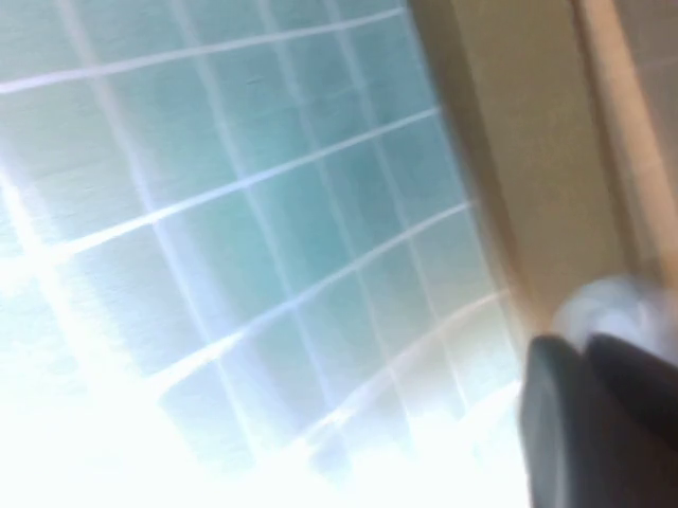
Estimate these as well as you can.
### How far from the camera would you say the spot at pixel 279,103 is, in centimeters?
I'd say 26.3 centimeters.

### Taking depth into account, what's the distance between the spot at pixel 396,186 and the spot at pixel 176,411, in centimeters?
Just about 15.0 centimeters.

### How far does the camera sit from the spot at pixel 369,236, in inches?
It's about 11.4 inches away.

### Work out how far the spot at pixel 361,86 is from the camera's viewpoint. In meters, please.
Roughly 0.297 meters from the viewpoint.

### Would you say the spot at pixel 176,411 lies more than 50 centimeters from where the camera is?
No.

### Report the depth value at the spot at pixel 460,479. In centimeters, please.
31.4 centimeters.

